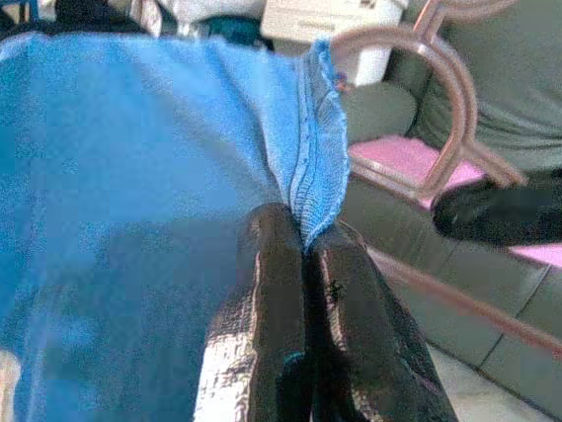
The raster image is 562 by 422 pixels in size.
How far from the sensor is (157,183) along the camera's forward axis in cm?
13.2

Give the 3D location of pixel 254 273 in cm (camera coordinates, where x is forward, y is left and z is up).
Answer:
(6.7, 0.5, -1.1)

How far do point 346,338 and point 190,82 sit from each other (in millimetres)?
114

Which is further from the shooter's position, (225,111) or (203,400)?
(225,111)

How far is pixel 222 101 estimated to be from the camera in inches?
5.34

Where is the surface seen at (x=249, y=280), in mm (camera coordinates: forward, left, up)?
(66, 5, -12)

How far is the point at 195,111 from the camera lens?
5.40 inches

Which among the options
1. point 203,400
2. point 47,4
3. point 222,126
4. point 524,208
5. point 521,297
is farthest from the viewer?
point 521,297

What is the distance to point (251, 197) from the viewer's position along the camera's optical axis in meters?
0.118

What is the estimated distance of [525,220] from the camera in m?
0.190

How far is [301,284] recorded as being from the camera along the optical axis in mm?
67

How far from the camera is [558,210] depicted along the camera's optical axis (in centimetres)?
18.3

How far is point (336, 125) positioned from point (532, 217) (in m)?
0.137

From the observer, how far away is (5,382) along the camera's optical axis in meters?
0.828

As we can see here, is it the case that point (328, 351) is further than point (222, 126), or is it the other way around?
point (222, 126)

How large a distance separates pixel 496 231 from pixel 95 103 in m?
0.191

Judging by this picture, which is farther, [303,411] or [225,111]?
[225,111]

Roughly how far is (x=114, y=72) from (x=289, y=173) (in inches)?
3.73

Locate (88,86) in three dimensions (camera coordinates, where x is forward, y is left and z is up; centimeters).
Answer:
(15.0, 7.5, 4.9)

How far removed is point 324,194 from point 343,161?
1.0cm

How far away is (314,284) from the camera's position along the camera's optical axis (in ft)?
0.230

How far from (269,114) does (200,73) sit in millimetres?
44

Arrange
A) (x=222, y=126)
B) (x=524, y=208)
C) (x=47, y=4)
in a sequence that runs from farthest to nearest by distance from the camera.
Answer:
(x=47, y=4) → (x=524, y=208) → (x=222, y=126)
